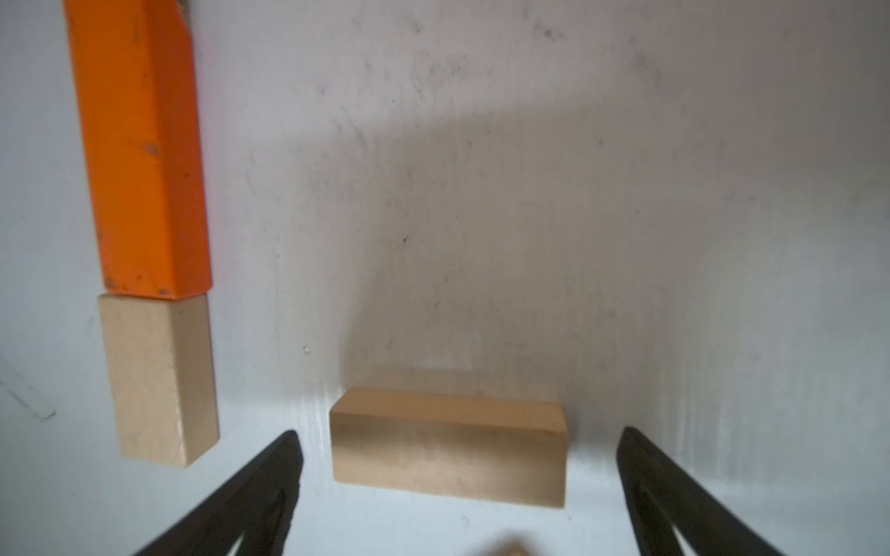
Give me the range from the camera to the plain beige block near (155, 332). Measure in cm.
11
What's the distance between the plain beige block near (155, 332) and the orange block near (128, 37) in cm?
9
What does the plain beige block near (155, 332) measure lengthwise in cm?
6
